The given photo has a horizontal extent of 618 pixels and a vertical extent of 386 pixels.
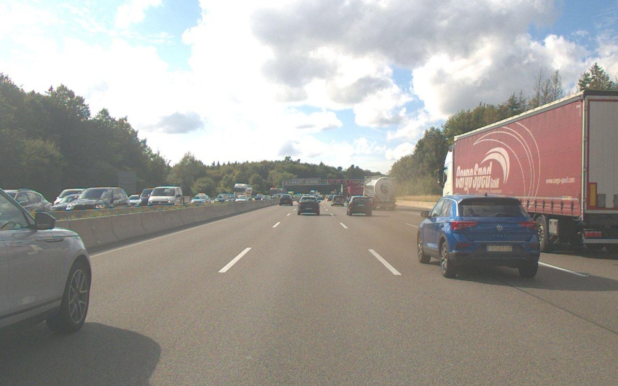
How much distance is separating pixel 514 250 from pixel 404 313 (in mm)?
3050

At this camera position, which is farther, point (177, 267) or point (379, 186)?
point (379, 186)

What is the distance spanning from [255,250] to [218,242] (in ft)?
11.1

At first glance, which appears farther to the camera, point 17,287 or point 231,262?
point 231,262

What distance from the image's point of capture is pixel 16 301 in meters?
5.63

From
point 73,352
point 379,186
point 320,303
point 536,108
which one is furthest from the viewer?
point 379,186

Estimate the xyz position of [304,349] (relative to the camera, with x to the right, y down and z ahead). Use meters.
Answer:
(-0.04, 1.50, 6.40)

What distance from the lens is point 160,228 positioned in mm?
25680

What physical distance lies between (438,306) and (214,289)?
3657mm

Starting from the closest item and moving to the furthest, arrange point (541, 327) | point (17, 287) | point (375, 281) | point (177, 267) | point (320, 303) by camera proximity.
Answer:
point (17, 287)
point (541, 327)
point (320, 303)
point (375, 281)
point (177, 267)

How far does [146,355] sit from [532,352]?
370 centimetres

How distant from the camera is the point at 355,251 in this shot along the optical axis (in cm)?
1714

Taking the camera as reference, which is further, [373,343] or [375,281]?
[375,281]

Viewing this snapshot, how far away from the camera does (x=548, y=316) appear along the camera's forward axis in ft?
26.1

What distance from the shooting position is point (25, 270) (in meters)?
5.78

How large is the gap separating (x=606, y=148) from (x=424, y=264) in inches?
185

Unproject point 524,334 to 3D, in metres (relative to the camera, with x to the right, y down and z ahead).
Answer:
(2.39, 1.50, 6.99)

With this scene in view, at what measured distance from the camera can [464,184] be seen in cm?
2673

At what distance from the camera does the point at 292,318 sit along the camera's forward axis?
792cm

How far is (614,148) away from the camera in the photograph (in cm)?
1336

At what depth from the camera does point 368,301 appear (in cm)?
908

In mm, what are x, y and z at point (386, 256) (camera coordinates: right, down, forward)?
(1936, 1523, 15897)

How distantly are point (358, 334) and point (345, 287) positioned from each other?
12.0 feet
